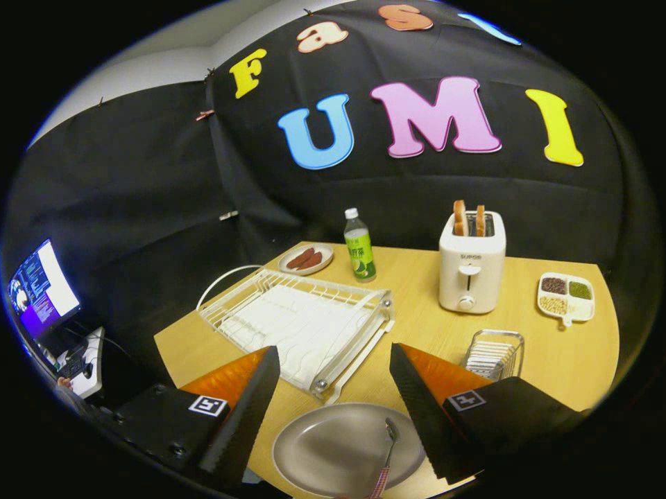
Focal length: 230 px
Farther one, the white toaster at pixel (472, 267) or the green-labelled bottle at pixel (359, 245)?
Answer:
green-labelled bottle
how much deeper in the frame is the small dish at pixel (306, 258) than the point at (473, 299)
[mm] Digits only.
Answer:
385
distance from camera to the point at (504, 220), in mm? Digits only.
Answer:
538
